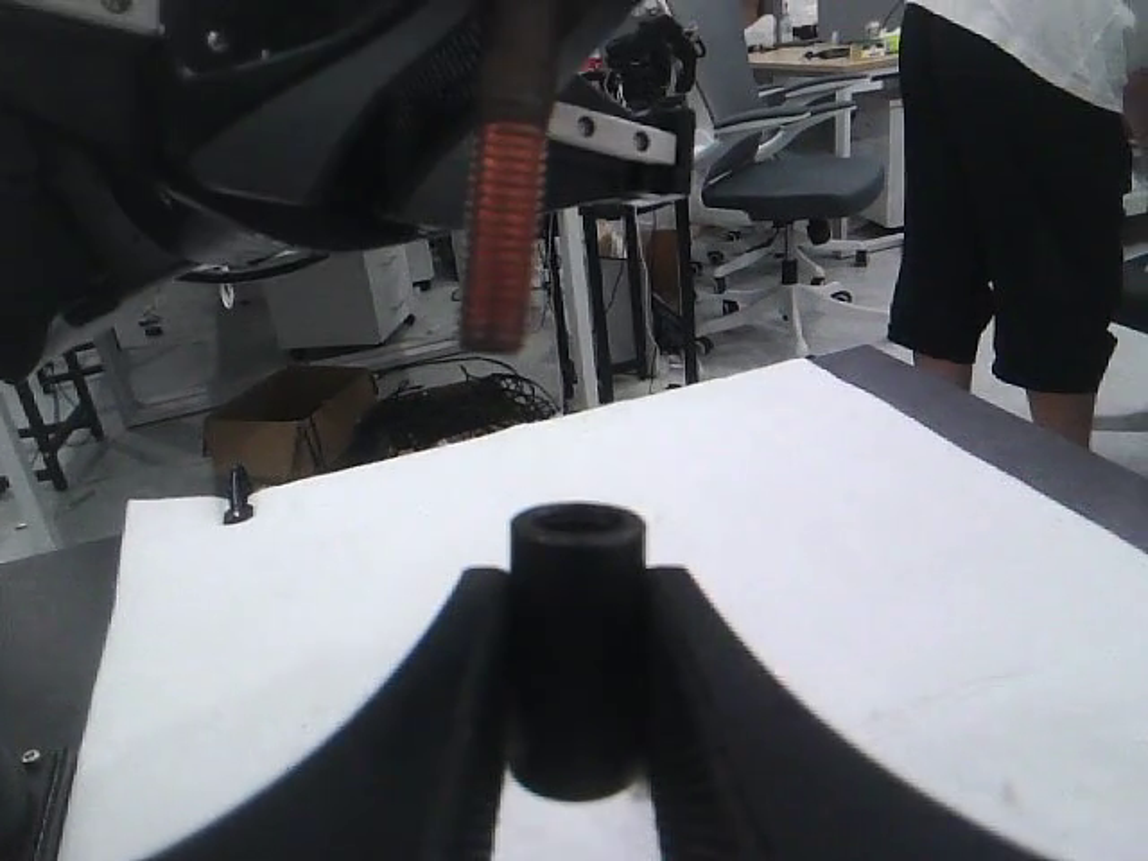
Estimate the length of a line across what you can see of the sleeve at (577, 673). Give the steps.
Actual size ≈ 3.6 cm
Edges: (577, 503), (577, 800)
Size in pixels = 800 − 503 = 297 px
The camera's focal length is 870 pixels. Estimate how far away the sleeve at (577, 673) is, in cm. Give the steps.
Distance from the camera = focal length × actual size / size in pixels = 870 × 3.6 / 297 = 10.5 cm
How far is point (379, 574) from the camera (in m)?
0.585
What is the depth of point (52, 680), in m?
0.522
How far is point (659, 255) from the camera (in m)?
2.552
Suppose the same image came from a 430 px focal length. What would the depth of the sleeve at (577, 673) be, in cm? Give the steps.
Distance from the camera = focal length × actual size / size in pixels = 430 × 3.6 / 297 = 5.2 cm
